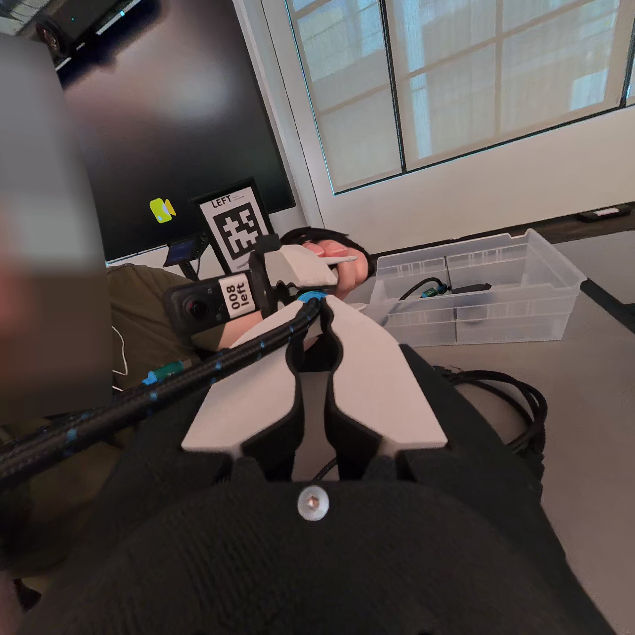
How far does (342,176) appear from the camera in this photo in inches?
106.33

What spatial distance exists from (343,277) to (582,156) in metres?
3.091

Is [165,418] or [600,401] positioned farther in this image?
[600,401]

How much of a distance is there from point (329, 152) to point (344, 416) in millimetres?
3043

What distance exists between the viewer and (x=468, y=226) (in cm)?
259.4

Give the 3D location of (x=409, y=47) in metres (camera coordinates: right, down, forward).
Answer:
(0.729, -2.137, 2.108)

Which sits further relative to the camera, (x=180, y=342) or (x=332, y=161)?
(x=332, y=161)

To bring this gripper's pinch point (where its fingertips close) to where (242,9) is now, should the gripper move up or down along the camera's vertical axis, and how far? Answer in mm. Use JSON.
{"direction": "up", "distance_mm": 2105}

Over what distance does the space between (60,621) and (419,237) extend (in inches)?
120.62

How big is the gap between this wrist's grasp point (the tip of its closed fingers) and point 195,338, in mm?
400

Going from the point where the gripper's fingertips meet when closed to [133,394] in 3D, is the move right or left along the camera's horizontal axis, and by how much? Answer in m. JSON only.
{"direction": "left", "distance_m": 0.038}

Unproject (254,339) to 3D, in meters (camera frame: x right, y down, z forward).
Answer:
(-0.021, 0.007, 0.088)

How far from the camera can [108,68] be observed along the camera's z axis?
1.312 m

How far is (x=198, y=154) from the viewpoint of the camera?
1423 millimetres

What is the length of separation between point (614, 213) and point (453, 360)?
9.495 feet

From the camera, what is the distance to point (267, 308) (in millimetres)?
243

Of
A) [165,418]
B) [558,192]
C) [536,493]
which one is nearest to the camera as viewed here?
[165,418]

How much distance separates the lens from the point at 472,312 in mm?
389

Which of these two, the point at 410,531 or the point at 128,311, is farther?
the point at 128,311

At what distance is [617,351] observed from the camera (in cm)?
34.1

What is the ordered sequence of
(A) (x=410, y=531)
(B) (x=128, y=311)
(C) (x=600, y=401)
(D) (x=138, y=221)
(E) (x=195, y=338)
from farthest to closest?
(D) (x=138, y=221) → (E) (x=195, y=338) → (B) (x=128, y=311) → (C) (x=600, y=401) → (A) (x=410, y=531)

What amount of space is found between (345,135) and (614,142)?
2.105 m

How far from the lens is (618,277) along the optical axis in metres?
0.456

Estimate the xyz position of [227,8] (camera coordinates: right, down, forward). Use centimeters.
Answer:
(-36.8, -126.2, 108.7)

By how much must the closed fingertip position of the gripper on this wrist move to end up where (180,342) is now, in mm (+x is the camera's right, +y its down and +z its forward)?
(-247, 52, 336)

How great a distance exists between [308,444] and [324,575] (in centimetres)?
34.8

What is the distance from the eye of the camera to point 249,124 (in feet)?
4.216
